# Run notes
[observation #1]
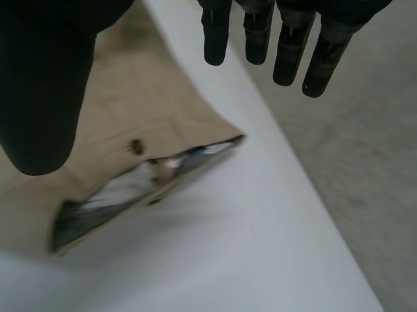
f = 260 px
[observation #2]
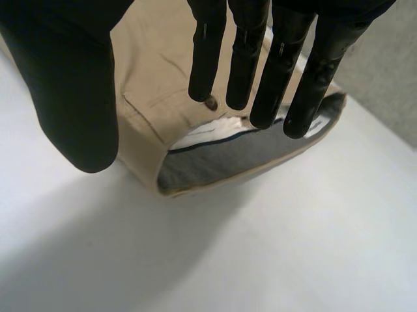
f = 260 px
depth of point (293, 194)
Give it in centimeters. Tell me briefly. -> 24.9 cm.
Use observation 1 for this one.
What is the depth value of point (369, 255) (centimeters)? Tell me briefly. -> About 57.1 cm from the camera.
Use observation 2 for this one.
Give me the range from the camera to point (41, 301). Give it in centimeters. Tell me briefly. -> Estimated at 12.0 cm.
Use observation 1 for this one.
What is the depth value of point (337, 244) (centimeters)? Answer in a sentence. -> I'd estimate 56.7 cm.
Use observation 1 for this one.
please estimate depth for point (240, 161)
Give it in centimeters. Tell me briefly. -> Estimated at 46.7 cm.
